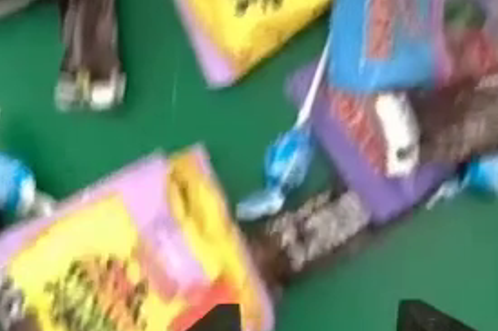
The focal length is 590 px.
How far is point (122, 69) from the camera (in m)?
0.253
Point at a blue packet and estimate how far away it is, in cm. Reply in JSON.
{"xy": [388, 24], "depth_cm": 23.1}
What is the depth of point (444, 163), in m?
0.234
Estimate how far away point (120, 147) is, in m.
0.255
